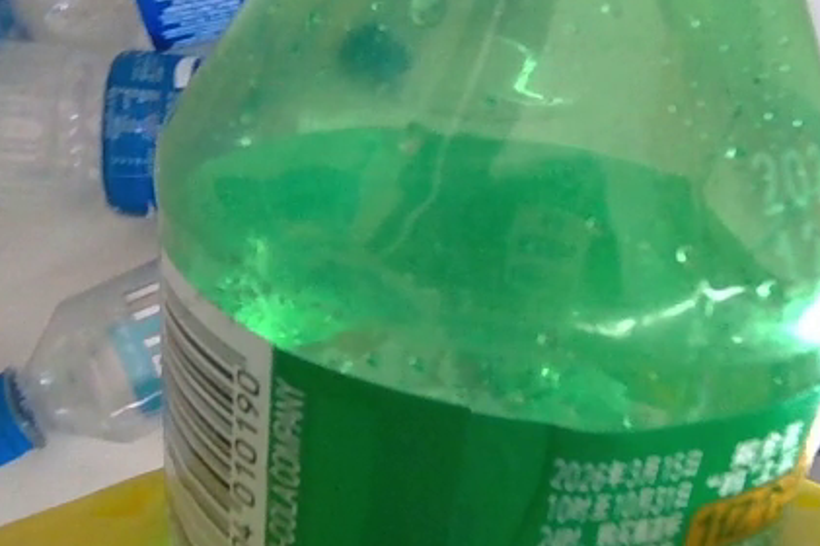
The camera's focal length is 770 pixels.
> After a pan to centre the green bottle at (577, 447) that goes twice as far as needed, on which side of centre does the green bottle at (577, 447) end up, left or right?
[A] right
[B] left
[B]
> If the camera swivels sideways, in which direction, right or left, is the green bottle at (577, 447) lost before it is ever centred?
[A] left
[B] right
[A]
